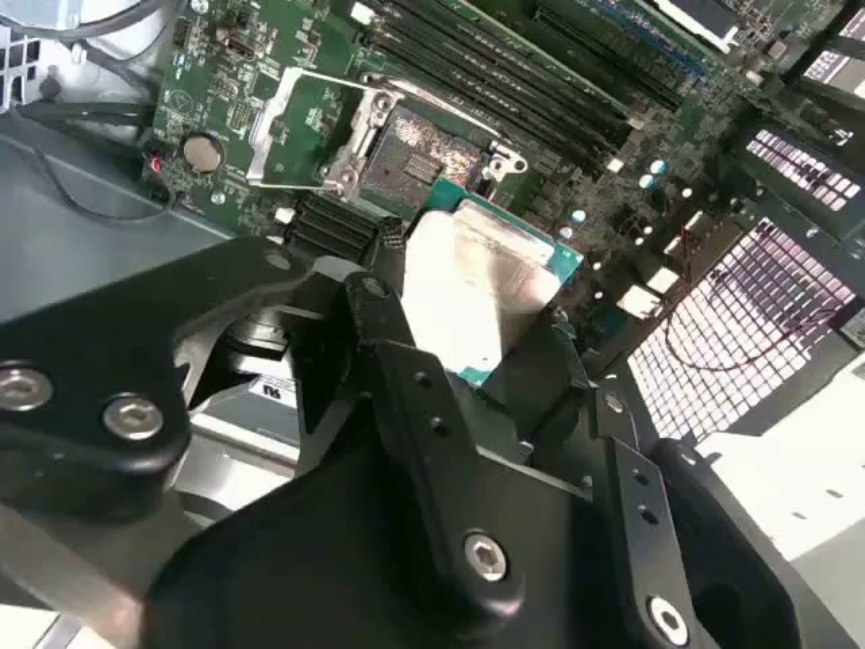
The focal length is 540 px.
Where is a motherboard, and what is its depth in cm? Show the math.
Position in the image: (584, 115)
Edge pixels: (150, 156), (722, 156)
Span in pixels = 722 − 150 = 572 px
True span ≈ 31.5 cm
Distance = focal length × true span / span in pixels = 540 × 31.5 / 572 = 29.7 cm
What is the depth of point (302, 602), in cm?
5.5
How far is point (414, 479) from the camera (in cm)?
6.8
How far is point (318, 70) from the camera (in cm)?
27.7
